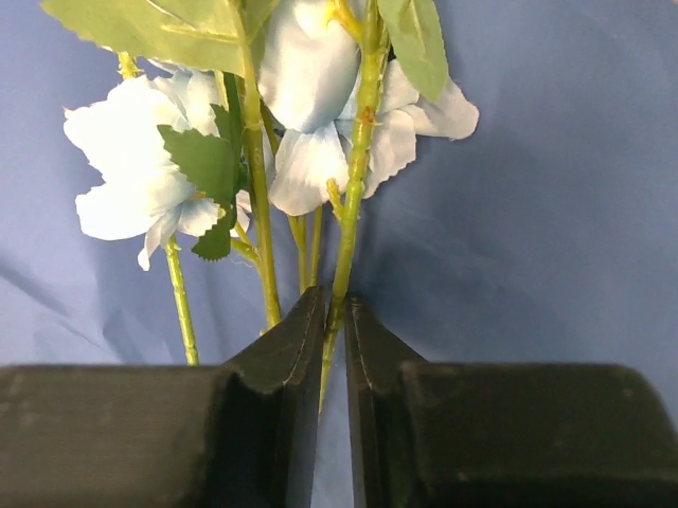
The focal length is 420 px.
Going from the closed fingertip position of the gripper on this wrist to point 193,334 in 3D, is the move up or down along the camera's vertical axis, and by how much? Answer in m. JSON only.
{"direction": "down", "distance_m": 0.019}

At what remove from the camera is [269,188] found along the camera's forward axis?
0.125 metres

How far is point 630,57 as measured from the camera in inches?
3.63

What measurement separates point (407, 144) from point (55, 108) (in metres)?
0.185

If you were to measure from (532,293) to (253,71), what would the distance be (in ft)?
0.317

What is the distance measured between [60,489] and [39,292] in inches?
10.33

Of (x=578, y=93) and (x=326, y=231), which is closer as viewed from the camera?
(x=578, y=93)

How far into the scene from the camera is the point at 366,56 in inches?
4.16

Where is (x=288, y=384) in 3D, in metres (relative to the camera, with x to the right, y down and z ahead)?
(-0.008, 0.021, 0.067)

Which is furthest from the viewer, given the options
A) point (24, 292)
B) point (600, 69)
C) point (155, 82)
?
point (24, 292)

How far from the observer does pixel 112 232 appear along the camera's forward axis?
0.426ft

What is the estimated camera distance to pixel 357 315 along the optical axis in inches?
4.63

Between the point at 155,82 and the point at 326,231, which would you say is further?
the point at 326,231

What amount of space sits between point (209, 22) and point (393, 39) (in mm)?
46

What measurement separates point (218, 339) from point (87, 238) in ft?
0.317

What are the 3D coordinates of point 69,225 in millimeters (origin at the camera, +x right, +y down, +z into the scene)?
(-146, -15, 221)

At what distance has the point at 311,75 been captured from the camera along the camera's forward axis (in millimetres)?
106

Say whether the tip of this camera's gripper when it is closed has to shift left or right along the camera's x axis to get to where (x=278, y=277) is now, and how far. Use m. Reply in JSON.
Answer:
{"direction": "left", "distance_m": 0.021}

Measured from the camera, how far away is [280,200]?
0.411ft

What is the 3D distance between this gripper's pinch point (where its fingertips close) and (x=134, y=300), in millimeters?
130

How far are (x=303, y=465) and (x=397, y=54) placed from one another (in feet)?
0.313

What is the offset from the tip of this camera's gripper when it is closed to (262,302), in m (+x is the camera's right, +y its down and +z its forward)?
(-0.030, 0.002, 0.023)

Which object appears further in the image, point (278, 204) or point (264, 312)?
point (264, 312)

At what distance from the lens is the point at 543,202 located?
108mm

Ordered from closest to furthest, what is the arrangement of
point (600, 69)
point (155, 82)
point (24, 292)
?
point (600, 69) < point (155, 82) < point (24, 292)

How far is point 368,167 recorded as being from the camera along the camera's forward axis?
4.73 inches

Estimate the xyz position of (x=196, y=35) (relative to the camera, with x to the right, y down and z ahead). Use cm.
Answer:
(-3.6, -5.5, 10.3)
